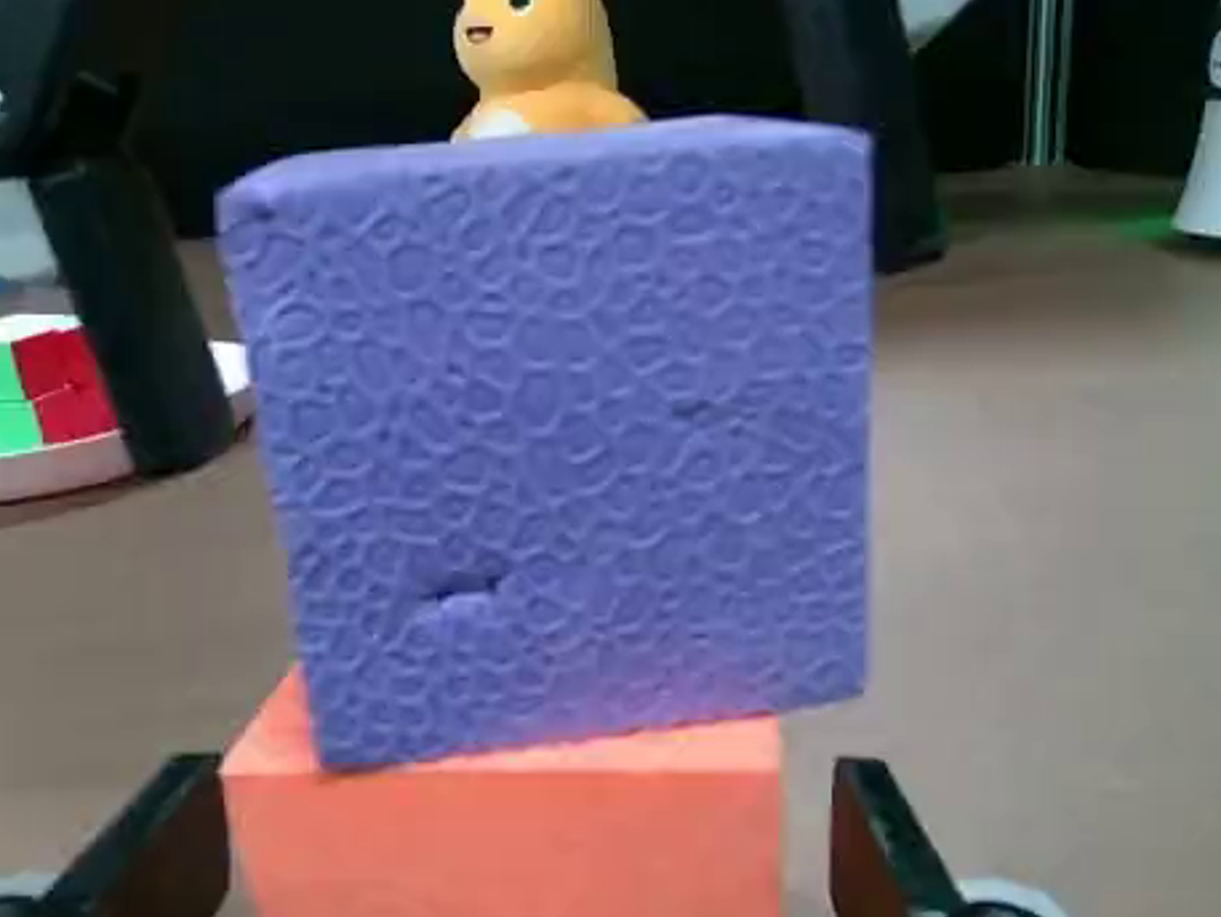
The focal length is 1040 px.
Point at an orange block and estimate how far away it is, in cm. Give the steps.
Pixel: (566, 902)
Edges: (241, 866), (777, 866)
Size in pixels = 777 - 241 = 536 px
True size ≈ 5.7 cm
Distance from the camera = focal length · true size / size in pixels = 1040 · 5.7 / 536 = 11.1 cm
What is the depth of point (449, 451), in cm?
9.6
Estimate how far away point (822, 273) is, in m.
0.096
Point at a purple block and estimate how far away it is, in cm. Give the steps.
Pixel: (566, 366)
Edges: (268, 470), (868, 390)
Size in pixels = √((868 - 268)² + (470 - 390)²) = 605 px
True size ≈ 5.7 cm
Distance from the camera = focal length · true size / size in pixels = 1040 · 5.7 / 605 = 9.8 cm
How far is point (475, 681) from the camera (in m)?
0.105
